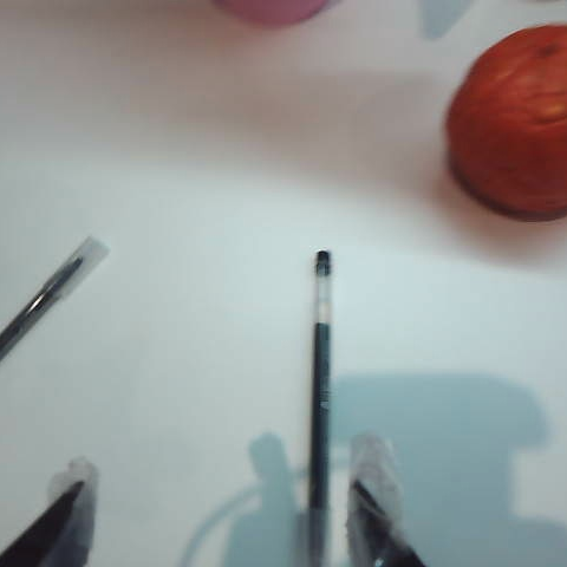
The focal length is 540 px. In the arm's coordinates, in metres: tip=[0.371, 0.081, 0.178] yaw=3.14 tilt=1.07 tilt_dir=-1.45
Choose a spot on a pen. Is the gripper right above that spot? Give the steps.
Pen: pixel (90, 253)
Going straight down, the gripper lands at: (324, 540)
Offset right in the image ≈ -0.124 m
Offset up in the image ≈ 0.141 m
Image right, in the arm's axes = (cos(yaw), sin(yaw)) = (cos(3.14), sin(3.14)) = (-1.000, 0.002)
Image up, in the arm's axes = (-sin(yaw), cos(yaw)) = (-0.002, -1.000)
Move = offset right × image right + offset up × image up = -0.124 × (-1.000, 0.002) + 0.141 × (-0.002, -1.000) = (0.124, -0.141) m
New position = tip + move = (0.371, 0.081) + (0.124, -0.141) = (0.495, -0.060) m
Length of the move = √(0.124² + (-0.141)²) = 0.188 m
Lined up (within 0.02 m)? 0.188 ≥ 0.02, so no
